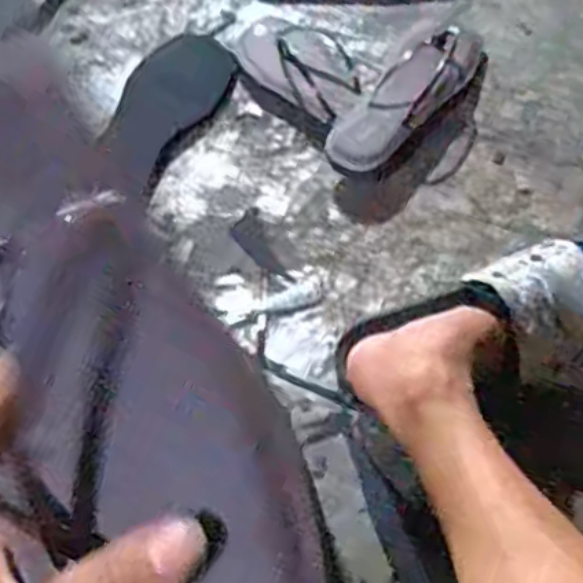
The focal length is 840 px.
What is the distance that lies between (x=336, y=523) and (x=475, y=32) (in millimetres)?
592

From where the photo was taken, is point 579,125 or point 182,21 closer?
point 579,125

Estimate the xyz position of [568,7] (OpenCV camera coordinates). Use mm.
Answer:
(336, -345, 999)

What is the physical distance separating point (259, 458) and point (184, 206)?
61.4 cm

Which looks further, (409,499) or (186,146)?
(186,146)

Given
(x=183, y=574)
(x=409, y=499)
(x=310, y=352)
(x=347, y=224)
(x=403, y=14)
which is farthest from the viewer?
(x=403, y=14)

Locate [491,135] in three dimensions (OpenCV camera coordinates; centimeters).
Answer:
(21.3, -16.6, 88.0)

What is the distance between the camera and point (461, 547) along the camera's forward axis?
51.8 centimetres

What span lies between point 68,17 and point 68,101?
0.167m

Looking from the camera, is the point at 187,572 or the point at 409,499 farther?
the point at 409,499

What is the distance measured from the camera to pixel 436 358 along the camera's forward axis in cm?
62.8

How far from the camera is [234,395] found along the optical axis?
0.930 feet

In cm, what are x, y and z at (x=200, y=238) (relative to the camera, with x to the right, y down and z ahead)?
(-9.2, -5.3, 84.1)

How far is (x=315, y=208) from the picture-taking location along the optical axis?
0.866m

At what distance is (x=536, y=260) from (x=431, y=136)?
25.6 centimetres

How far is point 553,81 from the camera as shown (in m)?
0.917

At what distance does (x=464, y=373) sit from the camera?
622 mm

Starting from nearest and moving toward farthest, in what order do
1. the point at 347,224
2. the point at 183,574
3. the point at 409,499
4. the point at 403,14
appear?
the point at 183,574
the point at 409,499
the point at 347,224
the point at 403,14

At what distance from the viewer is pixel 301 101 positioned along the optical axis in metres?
0.930

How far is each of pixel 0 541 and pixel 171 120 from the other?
2.285 ft

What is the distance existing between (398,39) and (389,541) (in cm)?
57.6

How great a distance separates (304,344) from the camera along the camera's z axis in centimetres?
75.6

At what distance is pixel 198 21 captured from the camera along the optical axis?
103.4 centimetres
